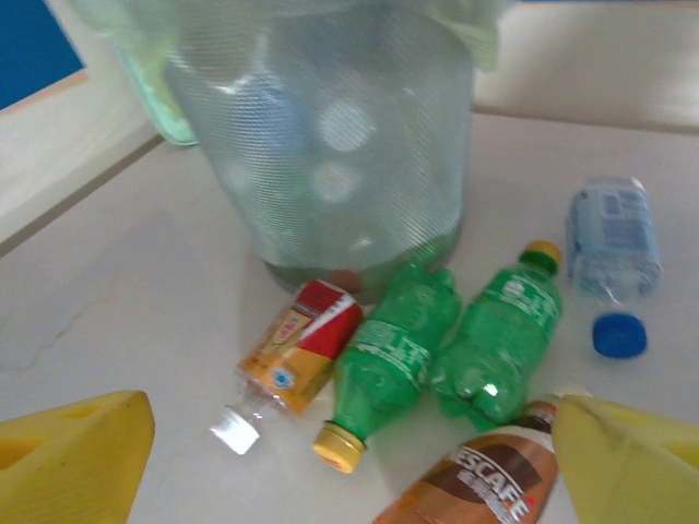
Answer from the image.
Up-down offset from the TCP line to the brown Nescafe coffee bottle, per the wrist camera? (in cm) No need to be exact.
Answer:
Down: 13cm
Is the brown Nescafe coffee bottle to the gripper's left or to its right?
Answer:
Right
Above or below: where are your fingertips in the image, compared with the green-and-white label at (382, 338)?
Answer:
Below
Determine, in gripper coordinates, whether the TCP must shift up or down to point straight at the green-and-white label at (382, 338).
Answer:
Down
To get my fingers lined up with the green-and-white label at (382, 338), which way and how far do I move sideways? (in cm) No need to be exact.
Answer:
Right: 2cm
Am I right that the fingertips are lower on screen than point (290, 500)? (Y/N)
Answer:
N
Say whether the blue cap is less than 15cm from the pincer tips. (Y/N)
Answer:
N
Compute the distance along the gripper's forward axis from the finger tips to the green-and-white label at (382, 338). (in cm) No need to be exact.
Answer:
17cm
